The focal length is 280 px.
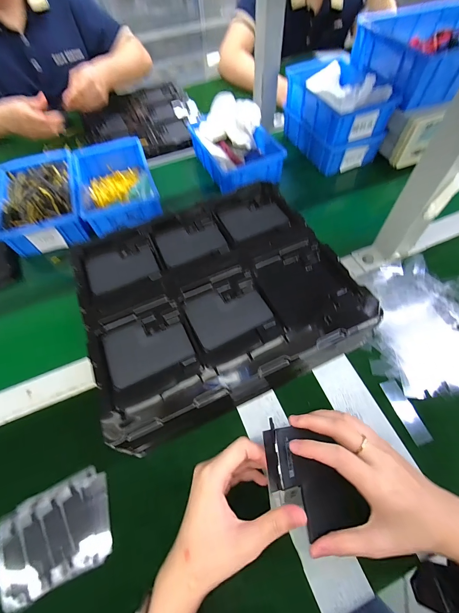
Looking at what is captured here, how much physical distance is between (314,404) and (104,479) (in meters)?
0.262

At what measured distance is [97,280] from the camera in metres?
0.381

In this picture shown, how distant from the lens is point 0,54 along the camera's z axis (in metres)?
0.709

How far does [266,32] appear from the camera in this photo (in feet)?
1.724

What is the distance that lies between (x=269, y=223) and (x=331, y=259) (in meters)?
0.106

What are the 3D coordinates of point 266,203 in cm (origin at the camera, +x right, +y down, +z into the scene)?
(5.8, -16.2, 44.0)

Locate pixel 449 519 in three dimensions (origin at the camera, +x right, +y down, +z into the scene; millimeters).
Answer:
(184, 177, 247)

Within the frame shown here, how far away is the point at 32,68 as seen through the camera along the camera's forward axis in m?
0.741

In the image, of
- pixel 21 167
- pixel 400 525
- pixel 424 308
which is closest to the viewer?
pixel 400 525

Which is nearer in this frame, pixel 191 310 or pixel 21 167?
pixel 191 310

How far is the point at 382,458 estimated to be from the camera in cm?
25.0

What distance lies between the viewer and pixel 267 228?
1.346 ft

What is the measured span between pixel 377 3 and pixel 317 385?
1048mm

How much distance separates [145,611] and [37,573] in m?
0.143

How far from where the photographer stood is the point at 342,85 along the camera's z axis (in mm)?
611

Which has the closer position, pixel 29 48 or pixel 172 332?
pixel 172 332

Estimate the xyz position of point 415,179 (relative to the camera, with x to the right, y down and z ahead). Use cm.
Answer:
(24.1, -16.6, 36.5)

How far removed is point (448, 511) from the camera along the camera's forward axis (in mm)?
250

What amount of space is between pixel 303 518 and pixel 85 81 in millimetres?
889

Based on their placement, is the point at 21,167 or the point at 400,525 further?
the point at 21,167

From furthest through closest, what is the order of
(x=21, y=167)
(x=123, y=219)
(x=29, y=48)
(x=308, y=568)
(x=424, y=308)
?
1. (x=29, y=48)
2. (x=21, y=167)
3. (x=123, y=219)
4. (x=424, y=308)
5. (x=308, y=568)

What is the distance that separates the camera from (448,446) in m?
0.341

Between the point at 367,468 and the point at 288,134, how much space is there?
0.677 m
